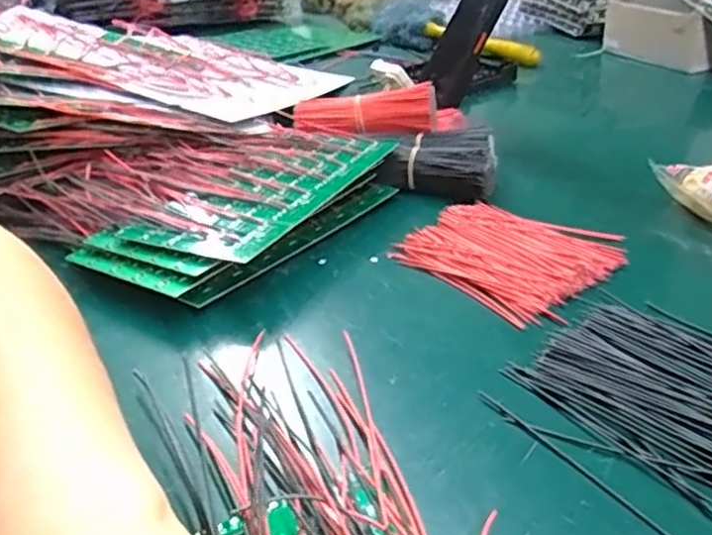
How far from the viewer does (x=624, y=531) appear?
0.803 feet

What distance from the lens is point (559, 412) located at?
0.993 ft

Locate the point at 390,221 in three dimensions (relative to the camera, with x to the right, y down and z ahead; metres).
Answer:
(0.027, -0.034, 0.495)

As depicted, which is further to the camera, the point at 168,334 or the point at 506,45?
the point at 506,45

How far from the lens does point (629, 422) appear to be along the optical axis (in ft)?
0.95

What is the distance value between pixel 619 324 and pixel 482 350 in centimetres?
7.5

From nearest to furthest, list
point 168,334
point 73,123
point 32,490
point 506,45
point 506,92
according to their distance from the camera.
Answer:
point 32,490 < point 168,334 < point 73,123 < point 506,92 < point 506,45

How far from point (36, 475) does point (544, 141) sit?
950 millimetres

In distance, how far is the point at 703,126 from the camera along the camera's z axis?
79.4 centimetres

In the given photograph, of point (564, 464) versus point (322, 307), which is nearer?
point (564, 464)

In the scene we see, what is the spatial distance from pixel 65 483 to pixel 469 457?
15.6 centimetres

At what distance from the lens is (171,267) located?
40.7 centimetres

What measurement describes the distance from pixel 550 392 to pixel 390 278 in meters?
0.14

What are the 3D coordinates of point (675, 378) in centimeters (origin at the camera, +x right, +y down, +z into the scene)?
(15.1, 5.3, 30.1)

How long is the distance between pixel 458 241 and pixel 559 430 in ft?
0.59

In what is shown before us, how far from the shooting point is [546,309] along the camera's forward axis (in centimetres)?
37.3

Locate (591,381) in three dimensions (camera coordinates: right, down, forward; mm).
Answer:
(113, 55, 311)

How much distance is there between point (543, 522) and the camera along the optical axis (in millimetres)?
252

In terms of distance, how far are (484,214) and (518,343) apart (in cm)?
14.0

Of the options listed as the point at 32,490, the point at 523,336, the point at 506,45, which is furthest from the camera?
the point at 506,45

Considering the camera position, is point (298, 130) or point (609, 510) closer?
point (609, 510)

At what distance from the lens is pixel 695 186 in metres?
0.46

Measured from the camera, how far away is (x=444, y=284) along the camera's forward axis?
0.41 m
